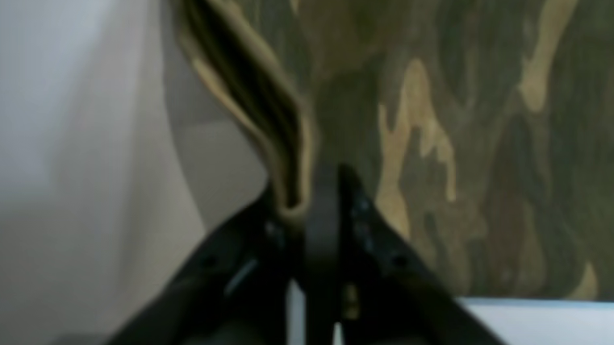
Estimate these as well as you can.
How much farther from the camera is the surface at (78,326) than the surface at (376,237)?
21 mm, approximately.
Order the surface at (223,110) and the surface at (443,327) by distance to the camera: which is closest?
The surface at (443,327) is in front.
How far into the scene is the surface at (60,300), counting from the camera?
Maybe 113 mm.
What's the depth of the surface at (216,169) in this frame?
I'd say 117 mm.
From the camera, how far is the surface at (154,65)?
Somewhere near 119 mm.
